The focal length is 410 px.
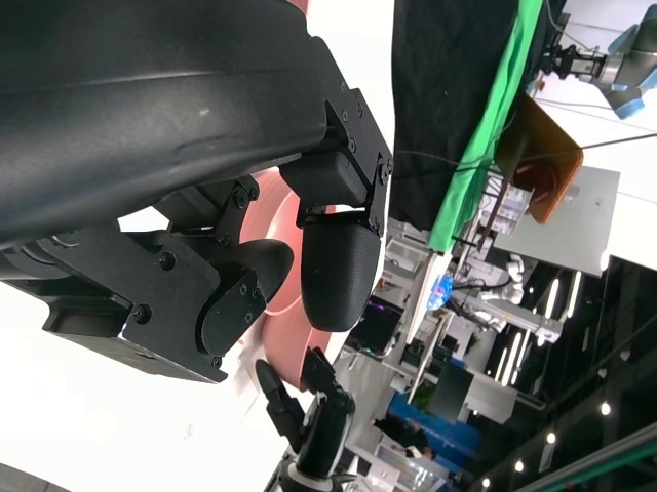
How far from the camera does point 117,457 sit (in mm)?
301

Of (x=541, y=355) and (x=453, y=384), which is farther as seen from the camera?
(x=541, y=355)

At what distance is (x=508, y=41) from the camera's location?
2.387 feet

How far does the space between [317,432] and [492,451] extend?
5354 mm

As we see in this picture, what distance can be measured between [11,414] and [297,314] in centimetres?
24.3

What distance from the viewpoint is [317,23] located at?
331 millimetres

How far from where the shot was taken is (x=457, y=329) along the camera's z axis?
5.181 metres

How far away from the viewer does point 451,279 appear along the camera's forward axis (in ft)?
5.465

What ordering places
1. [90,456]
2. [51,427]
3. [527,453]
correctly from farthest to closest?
[527,453] → [90,456] → [51,427]

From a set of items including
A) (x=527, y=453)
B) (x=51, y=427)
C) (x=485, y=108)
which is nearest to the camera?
(x=51, y=427)

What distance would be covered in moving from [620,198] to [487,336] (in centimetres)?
364.9

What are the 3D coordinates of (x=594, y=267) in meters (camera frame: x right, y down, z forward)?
(0.872, 0.070, 1.350)

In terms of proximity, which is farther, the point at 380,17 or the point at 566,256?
the point at 566,256

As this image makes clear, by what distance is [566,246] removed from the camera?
4.600 feet

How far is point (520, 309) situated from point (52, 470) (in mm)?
2823

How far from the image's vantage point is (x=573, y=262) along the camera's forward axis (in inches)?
53.79

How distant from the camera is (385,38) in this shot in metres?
0.467

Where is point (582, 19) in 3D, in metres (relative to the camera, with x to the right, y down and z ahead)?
(1.018, -0.929, 1.649)

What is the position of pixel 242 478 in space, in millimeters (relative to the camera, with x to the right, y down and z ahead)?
(-131, 333, 577)

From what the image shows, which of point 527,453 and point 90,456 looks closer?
point 90,456

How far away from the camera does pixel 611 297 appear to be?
410.9cm

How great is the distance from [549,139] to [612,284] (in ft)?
12.857

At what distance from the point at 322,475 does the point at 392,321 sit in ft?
8.854
